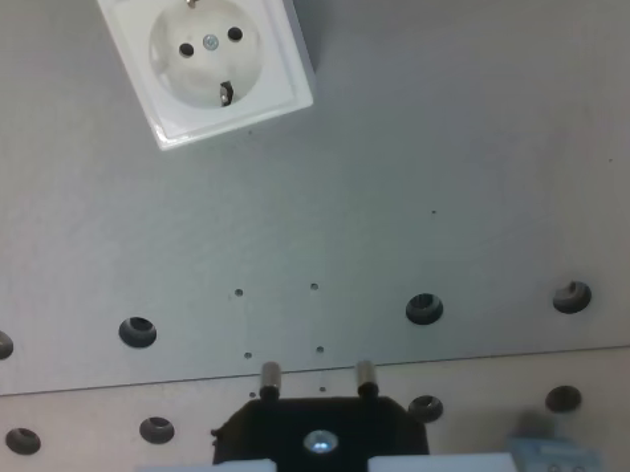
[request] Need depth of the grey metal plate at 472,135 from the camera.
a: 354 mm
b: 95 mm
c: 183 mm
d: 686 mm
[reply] a: 354 mm
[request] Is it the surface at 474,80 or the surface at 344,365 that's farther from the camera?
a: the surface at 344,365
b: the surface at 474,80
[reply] a: the surface at 344,365
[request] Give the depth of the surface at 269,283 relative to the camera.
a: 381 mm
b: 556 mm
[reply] a: 381 mm
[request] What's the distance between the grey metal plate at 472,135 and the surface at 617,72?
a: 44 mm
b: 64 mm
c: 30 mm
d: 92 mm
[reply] b: 64 mm
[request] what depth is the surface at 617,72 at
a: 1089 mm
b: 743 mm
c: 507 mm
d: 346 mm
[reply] d: 346 mm
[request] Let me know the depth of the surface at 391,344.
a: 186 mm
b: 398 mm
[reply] b: 398 mm
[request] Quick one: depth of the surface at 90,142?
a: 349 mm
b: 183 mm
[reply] a: 349 mm
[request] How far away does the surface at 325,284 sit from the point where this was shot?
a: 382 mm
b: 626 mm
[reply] a: 382 mm
